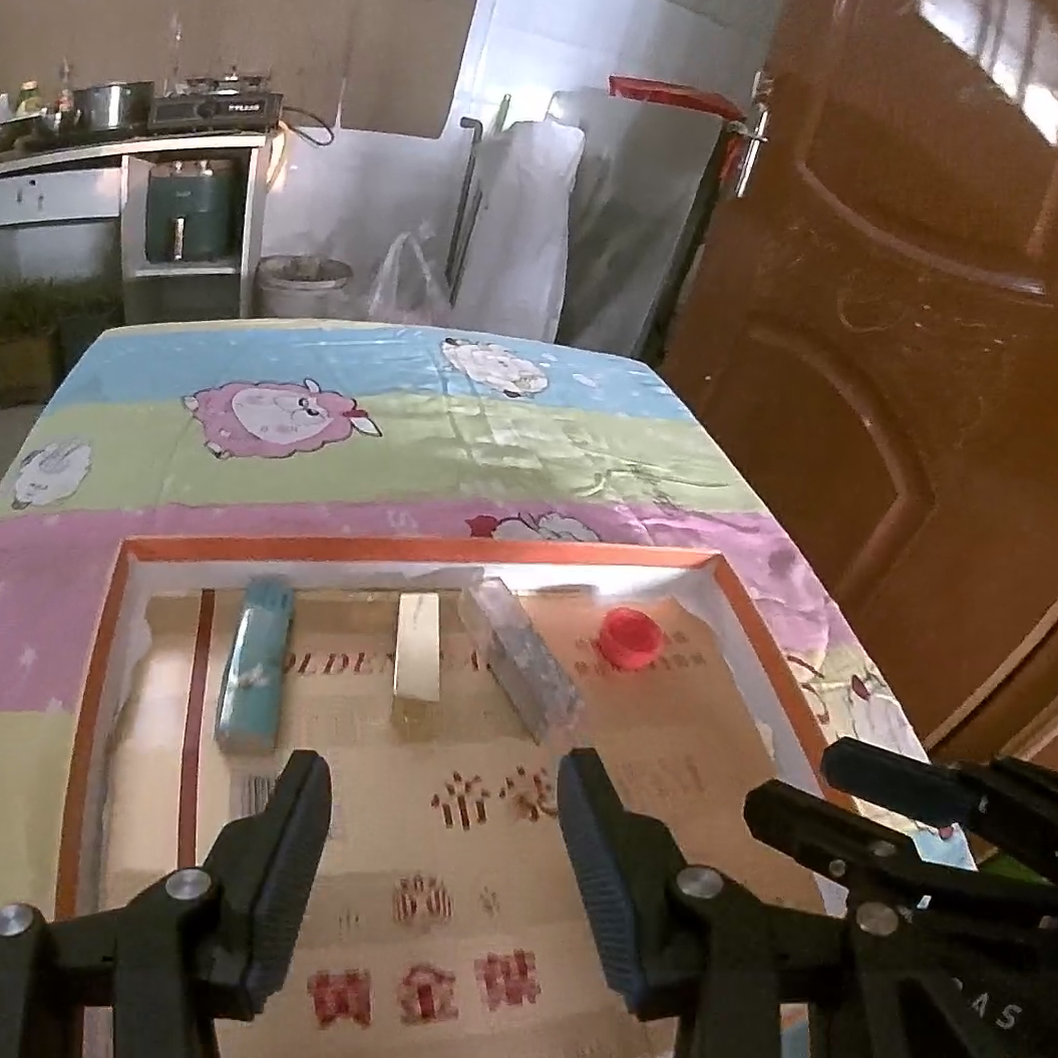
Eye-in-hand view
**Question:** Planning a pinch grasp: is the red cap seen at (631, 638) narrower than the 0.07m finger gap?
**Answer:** Yes.

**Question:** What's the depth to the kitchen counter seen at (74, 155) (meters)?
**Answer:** 0.93m.

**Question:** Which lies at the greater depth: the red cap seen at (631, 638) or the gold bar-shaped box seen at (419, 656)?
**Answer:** The red cap.

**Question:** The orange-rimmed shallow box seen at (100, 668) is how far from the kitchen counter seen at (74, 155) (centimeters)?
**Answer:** 149cm.

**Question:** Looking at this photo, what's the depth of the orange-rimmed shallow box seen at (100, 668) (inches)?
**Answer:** 8in.

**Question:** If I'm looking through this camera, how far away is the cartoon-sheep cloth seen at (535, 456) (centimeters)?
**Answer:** 40cm.

